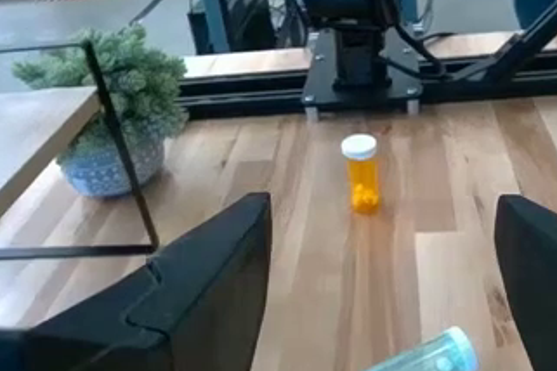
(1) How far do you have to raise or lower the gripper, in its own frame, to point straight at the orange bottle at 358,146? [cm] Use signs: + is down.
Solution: 11.0
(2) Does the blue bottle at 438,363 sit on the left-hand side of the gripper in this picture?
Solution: No
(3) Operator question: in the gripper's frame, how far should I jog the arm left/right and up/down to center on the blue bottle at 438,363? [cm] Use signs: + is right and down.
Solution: 4.2, 17.9
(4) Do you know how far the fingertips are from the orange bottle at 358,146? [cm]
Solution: 32.7
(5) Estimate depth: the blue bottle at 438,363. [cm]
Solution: 31.5
